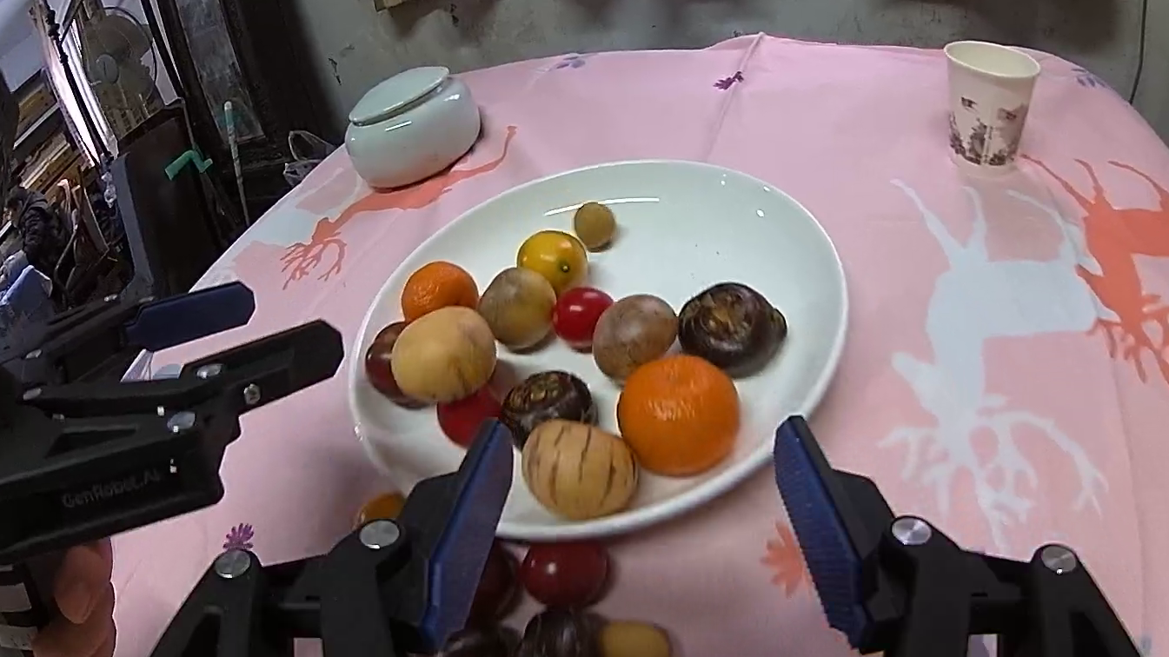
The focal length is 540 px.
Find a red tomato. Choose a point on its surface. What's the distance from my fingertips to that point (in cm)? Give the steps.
Where the fingertips would meet: pixel (651, 440), depth ≈ 12.9 cm
Red tomato: pixel (578, 308), depth ≈ 25.5 cm
Ahead = object depth − fingertip depth = 25.5 − 12.9 = 12.6 cm
Right of the fingertips ≈ -3.4 cm
Down from the fingertips ≈ -2.9 cm
Total distance = √(ahead² + right² + down²) = √(12.6² + (-3.4)² + (-2.9)²) = 13.4 cm
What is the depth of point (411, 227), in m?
0.399
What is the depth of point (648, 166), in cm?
34.6
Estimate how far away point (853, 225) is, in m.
0.307
